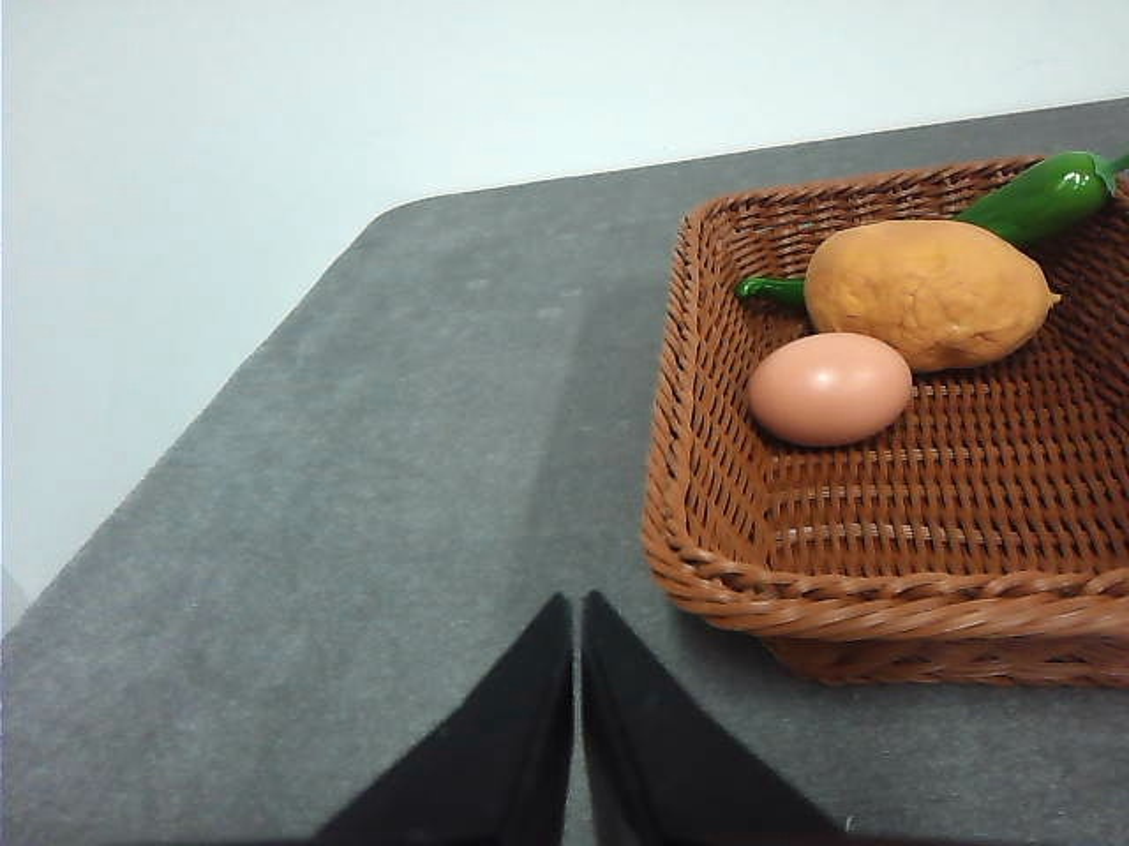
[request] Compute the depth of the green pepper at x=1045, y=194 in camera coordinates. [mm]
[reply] Roughly 343 mm.
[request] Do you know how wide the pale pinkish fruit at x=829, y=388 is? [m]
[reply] It's about 0.060 m across.
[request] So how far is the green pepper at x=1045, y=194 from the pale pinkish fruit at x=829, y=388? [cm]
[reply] Around 14.6 cm, point to point.
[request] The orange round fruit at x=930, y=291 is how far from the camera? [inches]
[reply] Roughly 12.1 in from the viewpoint.
